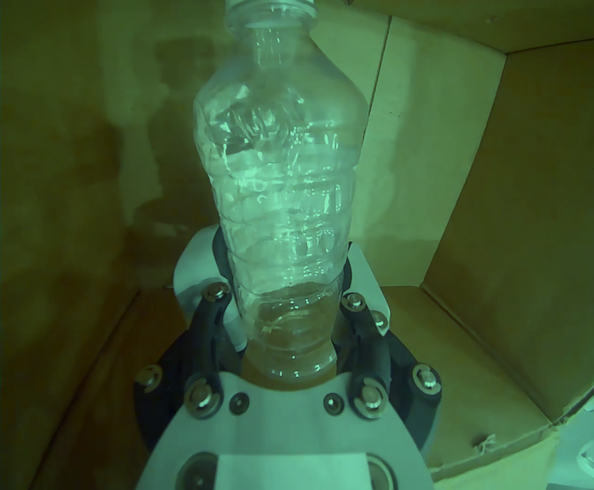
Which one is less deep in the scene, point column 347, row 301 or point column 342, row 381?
point column 342, row 381
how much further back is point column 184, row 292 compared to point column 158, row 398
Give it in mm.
32
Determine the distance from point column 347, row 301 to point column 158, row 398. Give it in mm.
73
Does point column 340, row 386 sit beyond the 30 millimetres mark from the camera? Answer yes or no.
Yes.
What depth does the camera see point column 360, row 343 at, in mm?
75
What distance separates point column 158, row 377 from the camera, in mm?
68
